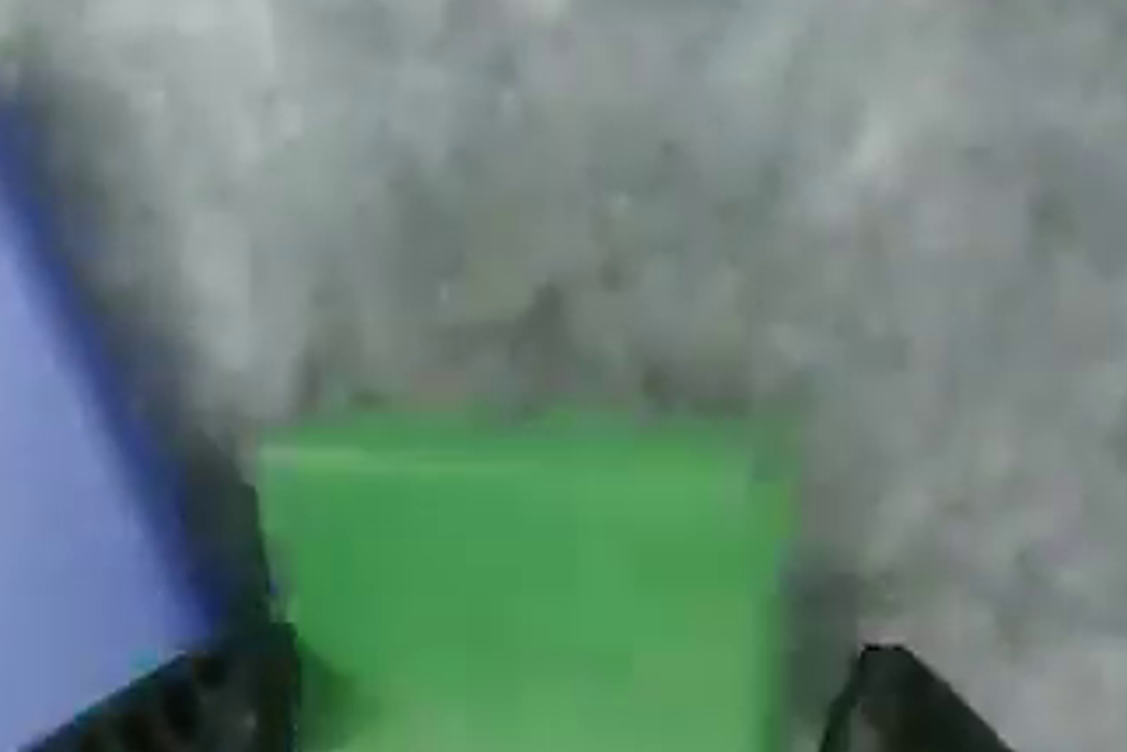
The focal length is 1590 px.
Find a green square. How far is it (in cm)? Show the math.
Pixel: (537, 603)
Opposite edges: (309, 660), (778, 684)
Size in pixels = √((778 − 309)² + (684 − 660)²) = 470 px
Physical size ≈ 3.3 cm
Distance = focal length × physical size ÷ size in pixels = 1590 × 3.3 ÷ 470 = 11.2 cm
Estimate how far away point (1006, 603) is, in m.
0.12
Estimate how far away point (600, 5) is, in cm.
10.2
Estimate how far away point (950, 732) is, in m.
0.11
